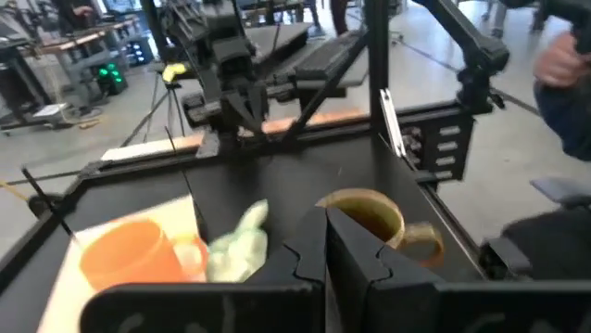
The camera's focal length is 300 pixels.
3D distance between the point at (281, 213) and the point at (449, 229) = 0.275 meters
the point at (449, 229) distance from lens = 0.451 meters
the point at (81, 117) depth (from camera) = 4.261 meters
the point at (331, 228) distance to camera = 0.088 meters
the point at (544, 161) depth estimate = 2.123 meters
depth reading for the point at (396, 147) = 0.663 meters
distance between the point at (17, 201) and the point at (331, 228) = 3.360 meters
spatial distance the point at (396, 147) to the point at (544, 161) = 2.142 meters
